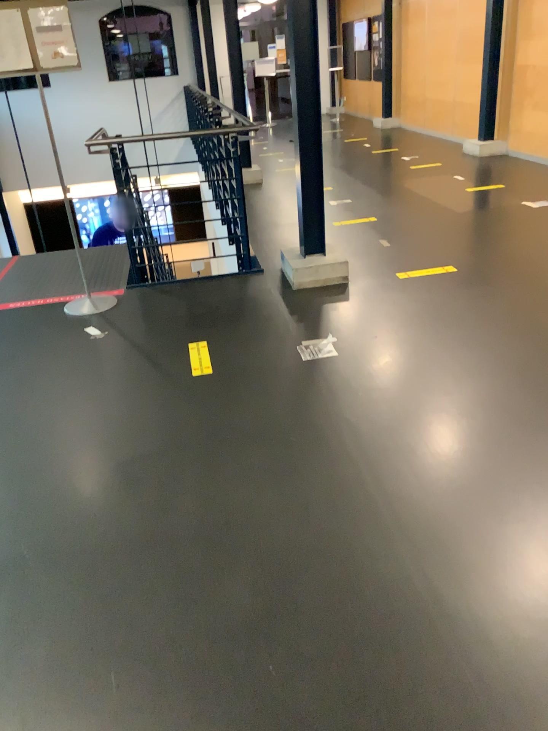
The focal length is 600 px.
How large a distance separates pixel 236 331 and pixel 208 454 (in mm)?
1183

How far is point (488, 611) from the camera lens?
1.63 meters

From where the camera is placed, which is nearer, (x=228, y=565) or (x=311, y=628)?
(x=311, y=628)

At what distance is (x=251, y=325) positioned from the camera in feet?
11.5

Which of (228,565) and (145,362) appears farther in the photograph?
(145,362)

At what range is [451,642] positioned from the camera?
155 cm

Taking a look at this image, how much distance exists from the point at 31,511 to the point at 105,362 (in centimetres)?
117

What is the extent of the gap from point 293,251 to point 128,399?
7.21ft

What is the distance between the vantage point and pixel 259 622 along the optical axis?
1.65 m

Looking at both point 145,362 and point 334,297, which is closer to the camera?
point 145,362

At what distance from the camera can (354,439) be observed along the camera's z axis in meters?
2.40

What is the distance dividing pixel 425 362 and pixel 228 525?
4.53 ft

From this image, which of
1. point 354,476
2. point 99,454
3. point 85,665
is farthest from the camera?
point 99,454

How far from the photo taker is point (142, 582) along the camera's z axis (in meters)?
1.82

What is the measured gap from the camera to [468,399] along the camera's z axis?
2.59m

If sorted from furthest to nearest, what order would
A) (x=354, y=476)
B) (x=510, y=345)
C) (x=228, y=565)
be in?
1. (x=510, y=345)
2. (x=354, y=476)
3. (x=228, y=565)

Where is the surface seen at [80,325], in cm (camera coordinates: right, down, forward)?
(-119, -20, 374)

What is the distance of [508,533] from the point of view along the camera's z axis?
1884 millimetres

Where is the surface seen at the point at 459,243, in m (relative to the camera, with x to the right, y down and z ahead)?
(1.43, -0.88, 4.62)

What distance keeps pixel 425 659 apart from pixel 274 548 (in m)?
0.56

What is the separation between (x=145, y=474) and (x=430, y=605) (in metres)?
1.15

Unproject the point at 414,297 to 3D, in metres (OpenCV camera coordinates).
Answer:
(0.87, -0.37, 3.73)

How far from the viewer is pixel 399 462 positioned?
2.24m
